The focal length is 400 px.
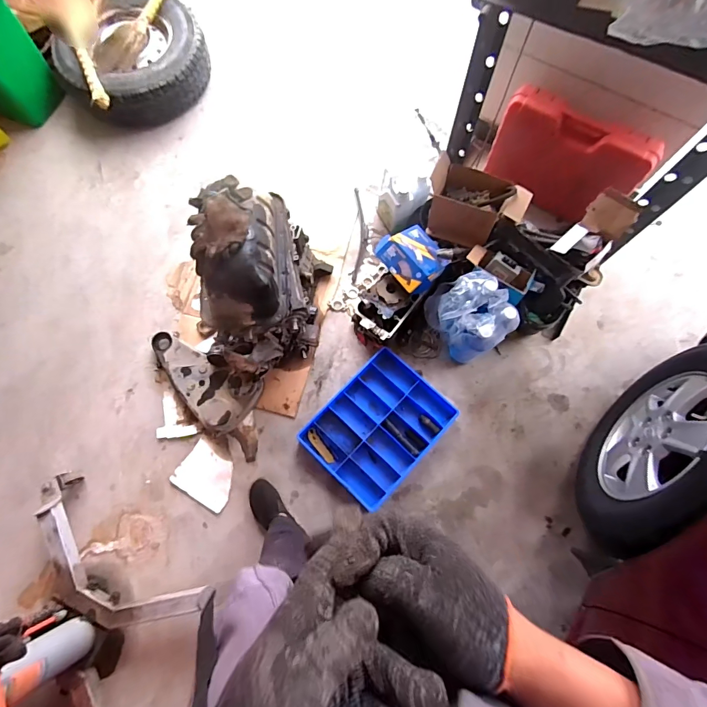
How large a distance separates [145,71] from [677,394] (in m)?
2.252

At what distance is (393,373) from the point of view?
55.60 inches

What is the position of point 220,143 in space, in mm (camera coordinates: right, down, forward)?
(-584, -923, 1746)

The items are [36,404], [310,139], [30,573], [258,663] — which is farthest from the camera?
[310,139]

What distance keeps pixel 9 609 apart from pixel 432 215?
185.7cm

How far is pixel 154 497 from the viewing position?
1.334 m

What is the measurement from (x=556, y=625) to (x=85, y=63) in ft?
8.642

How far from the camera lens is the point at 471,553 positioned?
48.48 inches

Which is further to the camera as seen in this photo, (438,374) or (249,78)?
(249,78)

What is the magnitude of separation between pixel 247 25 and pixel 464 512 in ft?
7.383

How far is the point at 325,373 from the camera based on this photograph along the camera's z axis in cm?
145.3

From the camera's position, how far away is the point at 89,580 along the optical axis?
119.4 centimetres

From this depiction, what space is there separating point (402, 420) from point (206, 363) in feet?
2.335

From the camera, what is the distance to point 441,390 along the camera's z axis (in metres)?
1.482

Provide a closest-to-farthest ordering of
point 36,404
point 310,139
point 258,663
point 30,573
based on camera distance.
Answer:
point 258,663 → point 30,573 → point 36,404 → point 310,139

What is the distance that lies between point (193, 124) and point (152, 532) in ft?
5.487

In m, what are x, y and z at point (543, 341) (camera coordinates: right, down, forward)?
(0.714, -0.046, 1.496)

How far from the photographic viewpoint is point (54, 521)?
3.902ft

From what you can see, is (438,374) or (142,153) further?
(142,153)

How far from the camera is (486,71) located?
111.6 centimetres

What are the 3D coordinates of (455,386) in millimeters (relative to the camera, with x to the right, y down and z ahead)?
(374, 121, 1463)

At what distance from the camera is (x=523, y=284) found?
1.304 m

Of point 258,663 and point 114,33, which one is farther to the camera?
point 114,33
